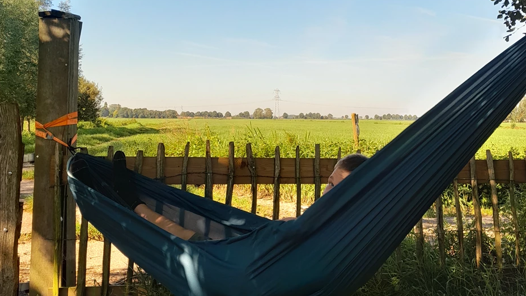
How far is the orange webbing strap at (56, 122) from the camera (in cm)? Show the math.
Edges: (34, 123), (77, 123)
Actual size ≈ 23.6 cm
Size in the image = 77 - 34 = 43 px
Focal length ≈ 390 px
Depth = focal length * actual size / size in the image = 390 * 23.6 / 43 = 214.0 cm
